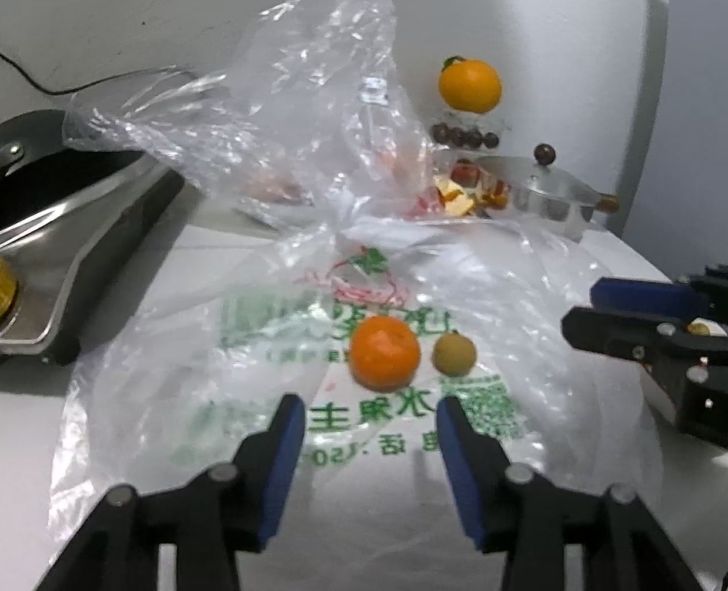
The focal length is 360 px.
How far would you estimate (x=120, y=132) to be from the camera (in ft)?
0.90

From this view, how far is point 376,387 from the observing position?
0.19 meters

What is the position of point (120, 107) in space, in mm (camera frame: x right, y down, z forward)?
(-269, -214, 292)

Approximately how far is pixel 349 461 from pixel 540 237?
0.624 feet

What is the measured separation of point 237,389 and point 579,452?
0.649ft

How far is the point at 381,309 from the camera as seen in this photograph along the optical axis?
0.25m

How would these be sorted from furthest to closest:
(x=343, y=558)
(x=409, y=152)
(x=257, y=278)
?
(x=409, y=152), (x=257, y=278), (x=343, y=558)

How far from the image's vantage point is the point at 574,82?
575mm

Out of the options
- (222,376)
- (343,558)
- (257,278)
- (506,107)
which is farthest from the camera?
(506,107)

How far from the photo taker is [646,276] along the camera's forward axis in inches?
13.91

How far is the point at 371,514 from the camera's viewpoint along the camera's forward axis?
139 millimetres

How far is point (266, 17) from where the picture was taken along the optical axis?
7.45 inches

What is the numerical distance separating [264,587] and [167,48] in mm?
647

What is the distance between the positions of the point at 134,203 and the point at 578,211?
0.44m

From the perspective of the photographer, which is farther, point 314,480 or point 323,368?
point 323,368

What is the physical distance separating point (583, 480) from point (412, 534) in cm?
9.9

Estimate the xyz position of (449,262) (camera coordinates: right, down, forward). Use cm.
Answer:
(6.0, -2.3, 24.9)

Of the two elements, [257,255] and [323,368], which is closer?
[323,368]

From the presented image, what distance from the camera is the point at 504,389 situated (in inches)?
7.96

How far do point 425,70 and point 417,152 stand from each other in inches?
12.30

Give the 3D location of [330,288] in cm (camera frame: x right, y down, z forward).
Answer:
(-2.3, -0.5, 24.7)

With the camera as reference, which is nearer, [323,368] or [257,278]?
[323,368]

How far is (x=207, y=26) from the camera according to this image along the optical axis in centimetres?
40.5
